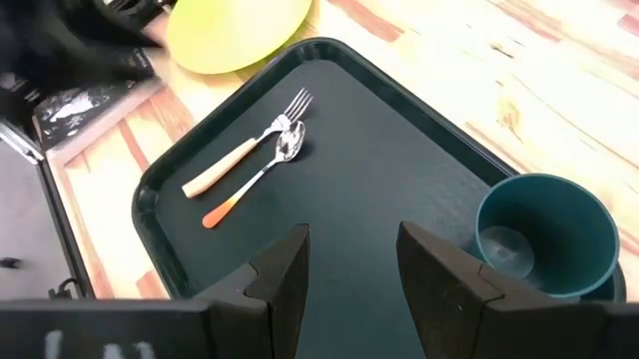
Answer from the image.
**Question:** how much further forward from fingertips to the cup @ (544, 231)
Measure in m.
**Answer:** 0.146 metres

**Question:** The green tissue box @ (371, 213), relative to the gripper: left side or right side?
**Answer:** I can't spot any green tissue box.

